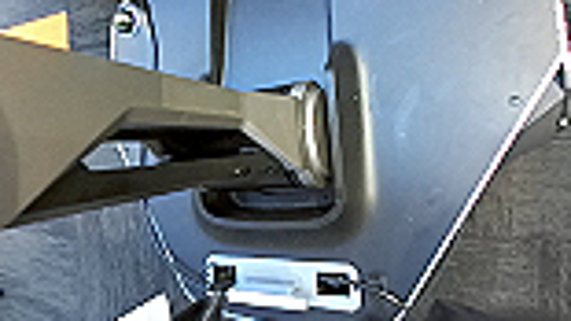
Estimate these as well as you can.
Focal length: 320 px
Is pixel x=513, y=249 less than 20 cm from the camera? Write 1 for yes and 0 for no.
=> 0
How far into the scene is pixel x=517, y=300, counting from the camera? Round it.
=> 59 cm
Where along the depth axis is pixel x=60, y=263, counting from the camera? Round it.
=> 109 cm
what is distance of pixel x=49, y=274 to the camera
Round it.
=> 112 cm
What's the distance between pixel x=53, y=27 and pixel x=513, y=249? Round it.
=> 139 cm
Give the depth of pixel x=171, y=304 relative to the camera. Round it.
=> 90 cm
From the camera, how far is pixel x=53, y=27? Round it.
=> 102 cm
Tell me the distance between the camera and pixel x=119, y=282. Round it.
=> 98 cm
